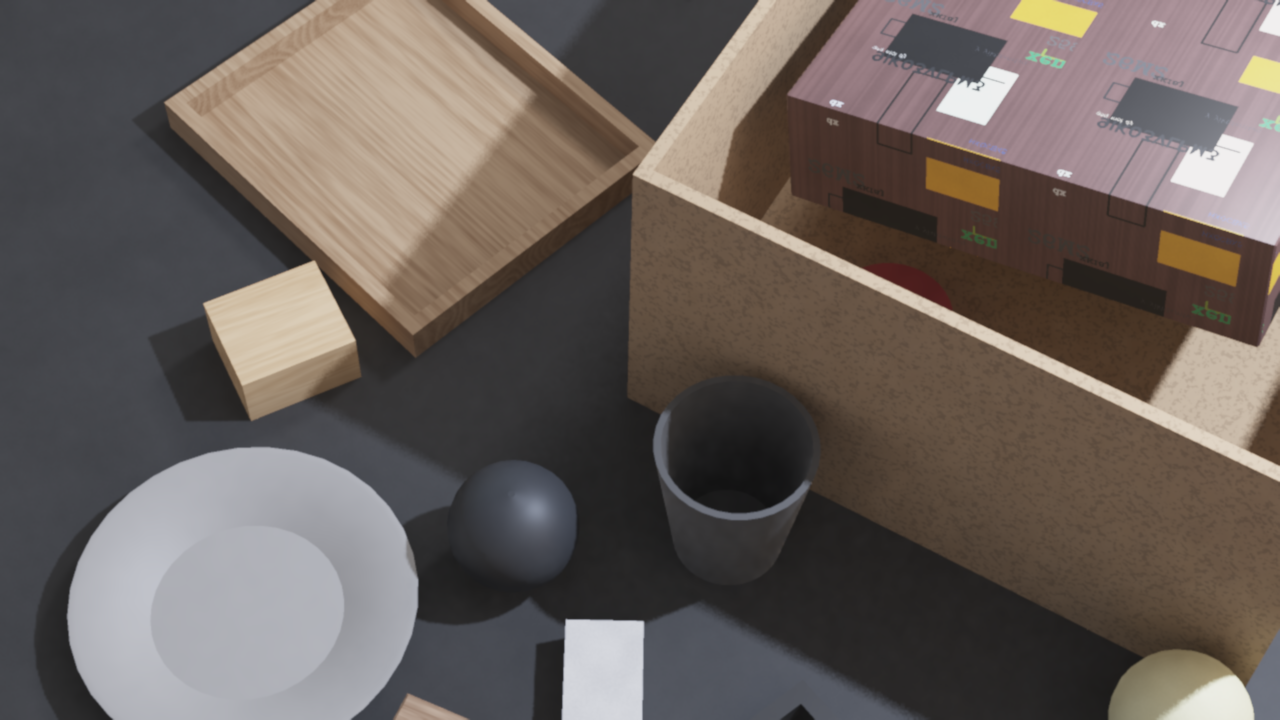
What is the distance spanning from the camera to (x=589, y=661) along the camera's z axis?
96.0 cm

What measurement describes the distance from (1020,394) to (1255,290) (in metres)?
0.106

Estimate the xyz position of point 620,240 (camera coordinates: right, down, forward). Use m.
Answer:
(-0.009, -0.057, 1.097)

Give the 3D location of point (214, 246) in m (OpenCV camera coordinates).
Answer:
(-0.203, -0.054, 1.091)

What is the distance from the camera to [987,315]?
1074 millimetres

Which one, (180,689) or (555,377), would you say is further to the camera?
(555,377)

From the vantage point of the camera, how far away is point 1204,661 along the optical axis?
36.47 inches

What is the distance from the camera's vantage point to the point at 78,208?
3.614 ft

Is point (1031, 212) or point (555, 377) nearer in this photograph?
point (1031, 212)

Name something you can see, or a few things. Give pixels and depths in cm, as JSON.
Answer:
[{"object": "cup", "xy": [734, 470], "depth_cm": 100.9}, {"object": "plate", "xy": [243, 593], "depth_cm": 98.9}]

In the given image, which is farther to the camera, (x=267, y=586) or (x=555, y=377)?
(x=555, y=377)

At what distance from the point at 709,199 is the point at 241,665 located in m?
0.284

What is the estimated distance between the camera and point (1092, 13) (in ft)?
3.217

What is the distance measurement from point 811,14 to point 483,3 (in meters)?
0.206

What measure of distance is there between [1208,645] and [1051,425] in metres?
0.136

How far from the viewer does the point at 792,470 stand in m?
0.979

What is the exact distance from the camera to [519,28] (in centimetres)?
114.1

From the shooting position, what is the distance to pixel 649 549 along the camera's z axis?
39.70 inches
